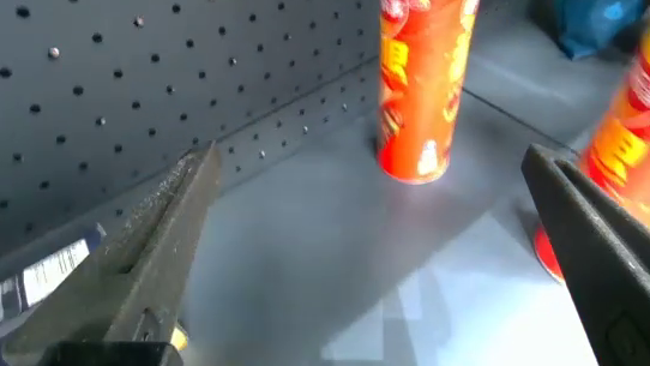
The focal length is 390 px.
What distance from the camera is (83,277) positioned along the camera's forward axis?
0.078 m

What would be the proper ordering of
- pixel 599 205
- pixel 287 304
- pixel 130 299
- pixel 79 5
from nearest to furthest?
pixel 130 299 < pixel 599 205 < pixel 79 5 < pixel 287 304

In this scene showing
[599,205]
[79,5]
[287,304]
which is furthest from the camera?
[287,304]

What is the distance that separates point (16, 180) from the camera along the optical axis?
251 millimetres

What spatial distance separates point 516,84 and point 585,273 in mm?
386

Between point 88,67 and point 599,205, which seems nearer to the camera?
point 599,205

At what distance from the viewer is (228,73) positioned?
0.298 metres

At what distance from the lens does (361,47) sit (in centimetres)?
36.4

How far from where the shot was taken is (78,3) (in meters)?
0.218

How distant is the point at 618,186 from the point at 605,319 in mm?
158

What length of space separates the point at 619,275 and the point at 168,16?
25.9cm

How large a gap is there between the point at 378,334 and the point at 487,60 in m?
0.343

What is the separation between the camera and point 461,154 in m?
0.367

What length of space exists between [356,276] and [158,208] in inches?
8.61

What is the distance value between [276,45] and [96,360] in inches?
10.89

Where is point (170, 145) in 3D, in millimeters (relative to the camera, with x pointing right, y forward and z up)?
(-114, 302, 27)

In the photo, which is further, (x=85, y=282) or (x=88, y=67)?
(x=88, y=67)

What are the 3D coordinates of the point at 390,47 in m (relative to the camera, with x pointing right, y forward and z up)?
(0.043, 0.264, 0.090)

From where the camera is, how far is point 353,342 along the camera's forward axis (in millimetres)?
265

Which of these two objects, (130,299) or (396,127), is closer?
(130,299)

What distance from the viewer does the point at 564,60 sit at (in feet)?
1.477

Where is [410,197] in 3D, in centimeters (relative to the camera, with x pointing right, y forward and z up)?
(7.3, 33.9, -1.2)

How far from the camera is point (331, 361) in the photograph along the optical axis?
25.9cm
